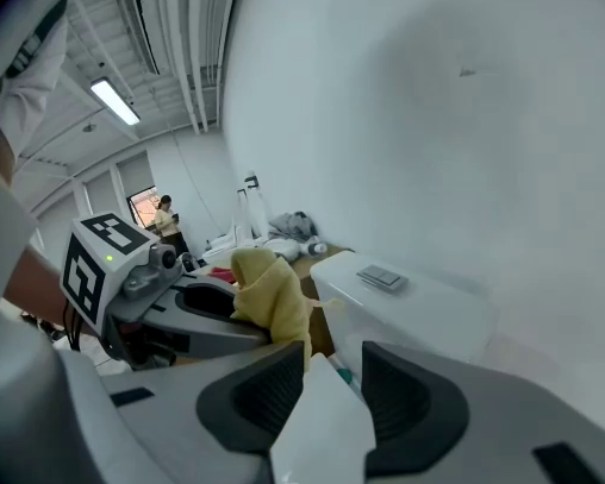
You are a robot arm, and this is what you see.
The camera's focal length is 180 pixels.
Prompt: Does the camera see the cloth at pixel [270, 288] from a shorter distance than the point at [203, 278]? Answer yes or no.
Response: Yes

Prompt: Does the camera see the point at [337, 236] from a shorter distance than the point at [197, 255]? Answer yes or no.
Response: Yes

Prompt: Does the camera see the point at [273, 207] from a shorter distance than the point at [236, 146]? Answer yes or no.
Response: Yes

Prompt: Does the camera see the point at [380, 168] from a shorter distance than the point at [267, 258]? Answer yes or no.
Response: No

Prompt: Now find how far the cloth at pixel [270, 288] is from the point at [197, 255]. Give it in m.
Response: 4.009

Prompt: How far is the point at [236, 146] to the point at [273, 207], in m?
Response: 1.355

